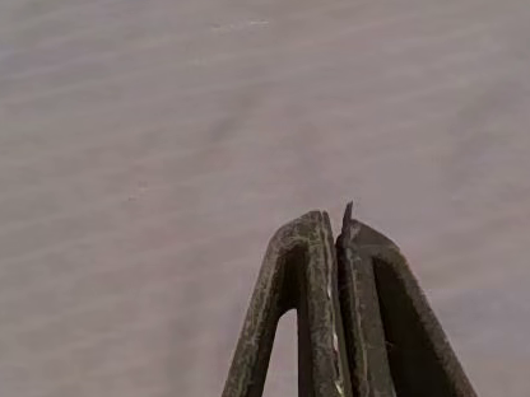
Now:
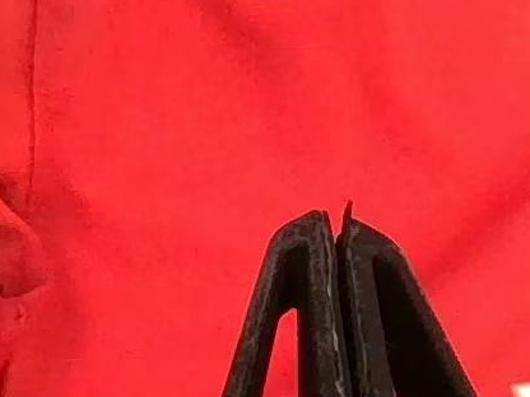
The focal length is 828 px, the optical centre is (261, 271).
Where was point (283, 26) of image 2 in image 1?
out of view
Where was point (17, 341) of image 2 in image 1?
out of view
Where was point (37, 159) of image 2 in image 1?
out of view
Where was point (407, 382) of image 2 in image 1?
on the gripper
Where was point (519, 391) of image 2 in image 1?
out of view
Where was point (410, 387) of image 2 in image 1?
on the gripper
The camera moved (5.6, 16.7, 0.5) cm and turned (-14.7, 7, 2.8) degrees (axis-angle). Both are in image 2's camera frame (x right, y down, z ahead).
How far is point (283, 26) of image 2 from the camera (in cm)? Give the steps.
Match in image 1: out of view, so can't triangulate
Depth ≈ 18.4 cm
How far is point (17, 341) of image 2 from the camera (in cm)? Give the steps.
Match in image 1: out of view, so can't triangulate
Depth ≈ 16.7 cm
